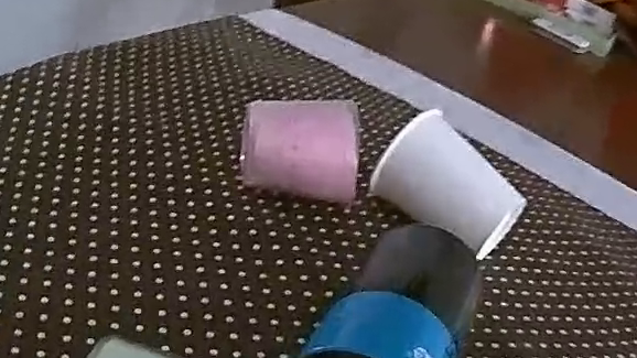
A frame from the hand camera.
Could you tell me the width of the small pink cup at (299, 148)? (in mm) Approximately 73 mm.
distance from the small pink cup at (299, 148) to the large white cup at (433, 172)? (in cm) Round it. Approximately 9 cm.
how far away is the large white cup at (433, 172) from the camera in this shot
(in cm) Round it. Approximately 43 cm.
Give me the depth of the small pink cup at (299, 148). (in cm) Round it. Approximately 42 cm.
